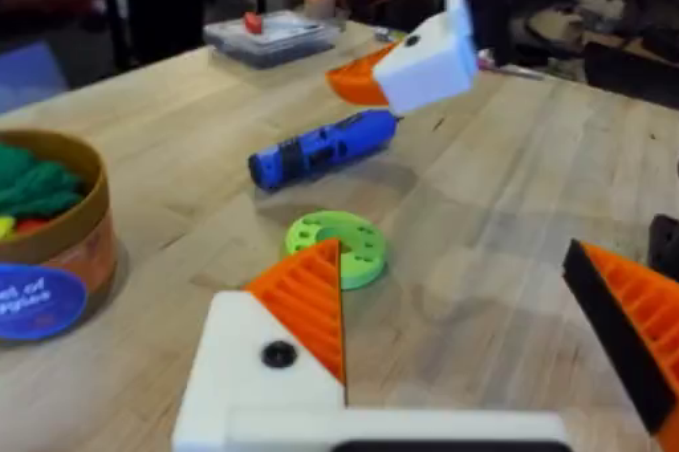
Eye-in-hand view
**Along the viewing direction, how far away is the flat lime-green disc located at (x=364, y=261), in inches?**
approximately 15.8 inches

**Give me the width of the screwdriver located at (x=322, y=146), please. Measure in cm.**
approximately 4.6 centimeters

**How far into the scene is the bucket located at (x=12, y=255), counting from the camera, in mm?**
approximately 268 millimeters

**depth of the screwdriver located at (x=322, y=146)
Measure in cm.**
approximately 51.3 centimeters

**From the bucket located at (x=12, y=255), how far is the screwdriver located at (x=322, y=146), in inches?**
approximately 12.3 inches

